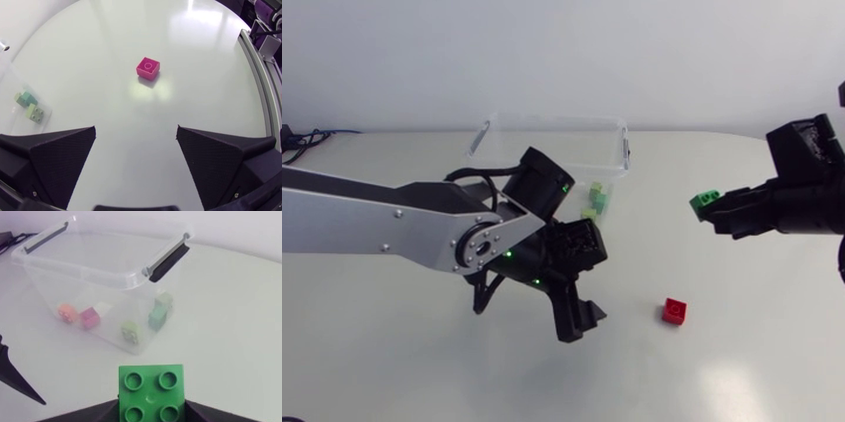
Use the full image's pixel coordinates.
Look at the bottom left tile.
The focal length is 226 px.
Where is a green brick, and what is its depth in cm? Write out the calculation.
Pixel: (150, 396)
Edges: (118, 397), (184, 397)
Apparent size = 184 - 118 = 66 px
Physical size ~ 3.3 cm
Depth = focal length * physical size / apparent size = 226 * 3.3 / 66 = 11.3 cm
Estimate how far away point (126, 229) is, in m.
0.382
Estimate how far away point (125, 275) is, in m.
0.231
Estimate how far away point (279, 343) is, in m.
0.382
